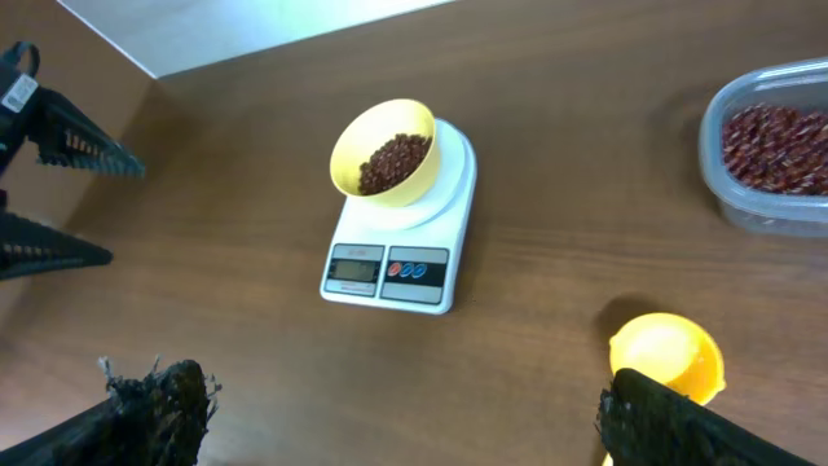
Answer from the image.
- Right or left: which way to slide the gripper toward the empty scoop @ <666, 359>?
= right
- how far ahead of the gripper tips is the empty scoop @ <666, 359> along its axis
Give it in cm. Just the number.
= 15.8
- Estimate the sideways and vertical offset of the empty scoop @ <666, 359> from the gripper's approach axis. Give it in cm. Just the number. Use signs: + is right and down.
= 17.8, 13.0
